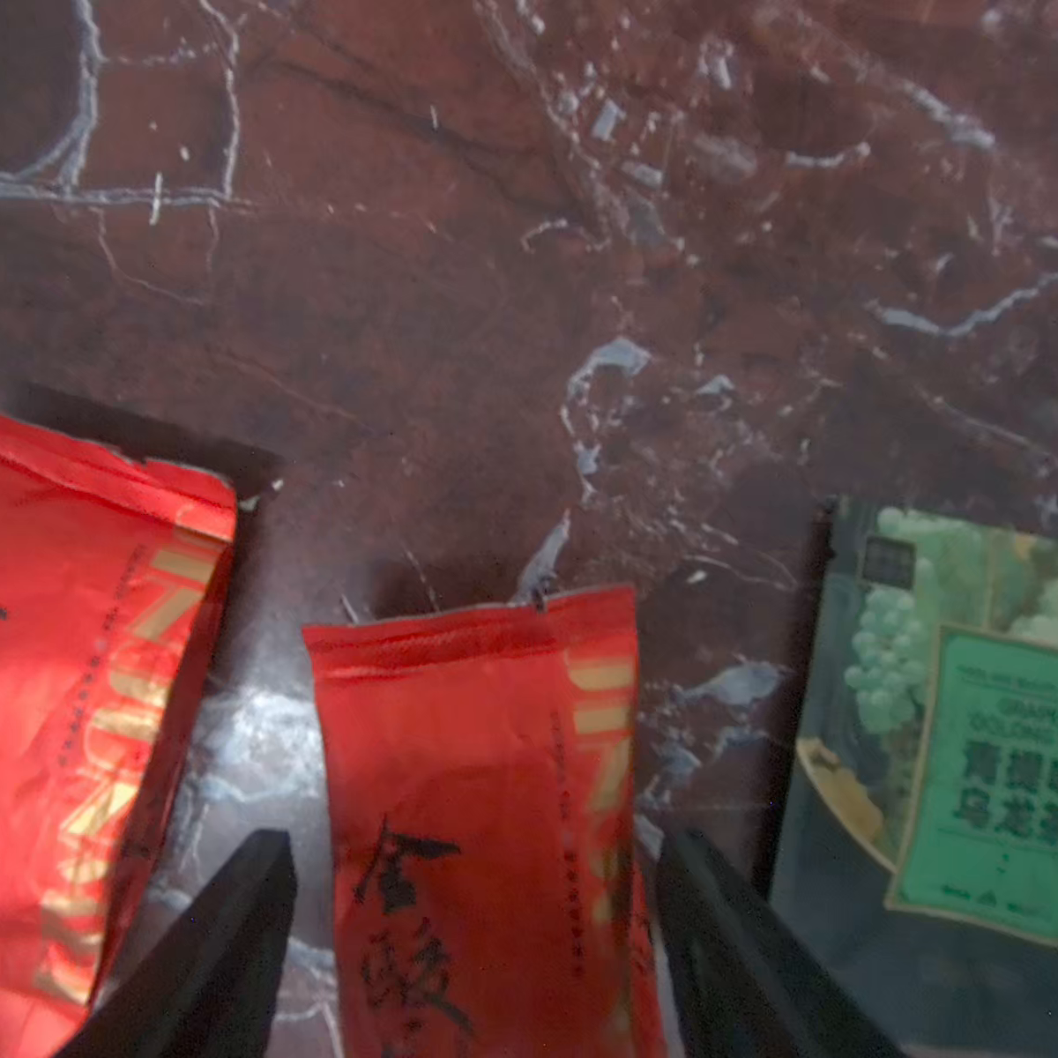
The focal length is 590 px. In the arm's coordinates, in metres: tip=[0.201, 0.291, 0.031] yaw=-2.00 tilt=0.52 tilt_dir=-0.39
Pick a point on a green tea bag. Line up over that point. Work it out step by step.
Green tea bag: pixel (1016, 732)
Spot straight below the gripper: (475, 860)
Offset right in the picture ≈ 0.100 m
Offset up in the picture ≈ 0.015 m
Picture right, in the arm's axes = (cos(yaw), sin(yaw)) = (cos(-2.00), sin(-2.00)) = (-0.416, -0.909)
Picture up, in the arm's axes = (-sin(yaw), cos(yaw)) = (0.909, -0.416)
Move = offset right × picture right + offset up × picture up = 0.100 × (-0.416, -0.909) + 0.015 × (0.909, -0.416) = (-0.028, -0.097) m
Goal = tip + move = (0.201, 0.291) + (-0.028, -0.097) = (0.173, 0.194) m
Length of the move = √((-0.028)² + (-0.097)²) = 0.101 m
Lined up before the move (within 0.02 m)? 0.101 ≥ 0.02, so no
